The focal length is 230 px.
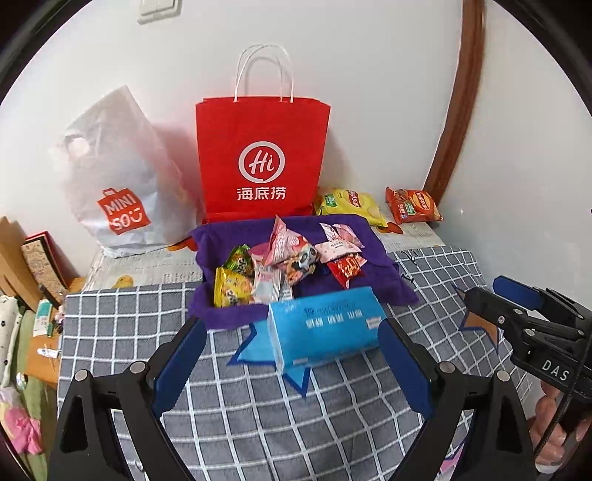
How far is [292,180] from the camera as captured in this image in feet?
1.39

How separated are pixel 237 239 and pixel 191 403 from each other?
1.018ft

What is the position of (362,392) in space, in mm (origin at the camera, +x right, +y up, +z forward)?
(96, -184, 260)

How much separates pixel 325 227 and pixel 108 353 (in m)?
0.46

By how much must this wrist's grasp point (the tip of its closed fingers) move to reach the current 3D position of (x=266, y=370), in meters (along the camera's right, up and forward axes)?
(-0.034, -0.117, 0.147)

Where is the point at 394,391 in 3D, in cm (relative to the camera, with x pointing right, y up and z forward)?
(14.7, -19.2, 25.9)

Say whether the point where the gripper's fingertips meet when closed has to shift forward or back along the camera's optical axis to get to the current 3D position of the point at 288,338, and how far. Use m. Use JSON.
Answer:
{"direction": "forward", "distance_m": 0.126}

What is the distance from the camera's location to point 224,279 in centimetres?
30.8

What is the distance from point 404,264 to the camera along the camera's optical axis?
1.459ft

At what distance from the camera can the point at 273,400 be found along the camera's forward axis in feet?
0.81

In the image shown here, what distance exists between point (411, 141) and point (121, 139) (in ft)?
2.28

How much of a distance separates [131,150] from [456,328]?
0.63 metres

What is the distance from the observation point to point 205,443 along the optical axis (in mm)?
187

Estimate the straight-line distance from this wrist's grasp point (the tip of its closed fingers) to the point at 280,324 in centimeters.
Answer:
14.8

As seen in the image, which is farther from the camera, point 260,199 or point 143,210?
point 260,199

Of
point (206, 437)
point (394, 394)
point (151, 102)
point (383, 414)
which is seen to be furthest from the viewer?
point (151, 102)

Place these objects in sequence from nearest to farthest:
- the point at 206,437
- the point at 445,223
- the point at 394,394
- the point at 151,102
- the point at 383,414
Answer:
the point at 206,437 → the point at 383,414 → the point at 394,394 → the point at 151,102 → the point at 445,223

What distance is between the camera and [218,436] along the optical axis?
0.20 m

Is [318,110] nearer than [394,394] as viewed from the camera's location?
No

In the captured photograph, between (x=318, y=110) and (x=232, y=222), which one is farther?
(x=232, y=222)

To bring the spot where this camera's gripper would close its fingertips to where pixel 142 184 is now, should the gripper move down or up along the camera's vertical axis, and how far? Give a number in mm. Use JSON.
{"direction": "up", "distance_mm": 152}

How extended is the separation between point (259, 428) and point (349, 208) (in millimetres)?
477

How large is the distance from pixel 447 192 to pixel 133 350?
2.977 feet

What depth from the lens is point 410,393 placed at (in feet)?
0.23

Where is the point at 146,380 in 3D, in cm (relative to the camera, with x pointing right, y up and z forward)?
(-5.2, -4.5, 6.1)

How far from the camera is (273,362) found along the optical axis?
0.943 ft

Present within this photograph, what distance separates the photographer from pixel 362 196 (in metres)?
0.56
